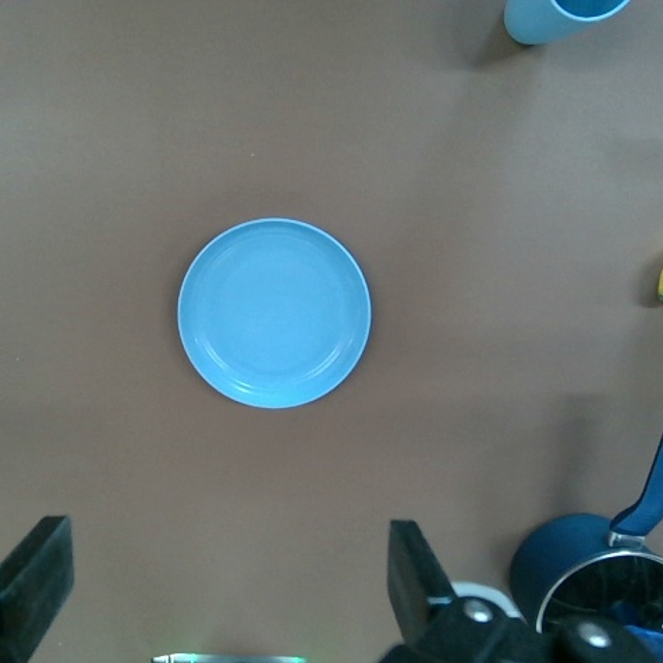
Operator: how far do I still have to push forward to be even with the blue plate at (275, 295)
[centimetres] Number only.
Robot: 41.4
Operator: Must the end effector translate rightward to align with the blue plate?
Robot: Yes
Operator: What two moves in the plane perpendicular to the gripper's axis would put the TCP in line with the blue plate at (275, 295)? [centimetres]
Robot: 1.9 to the right; 5.5 up
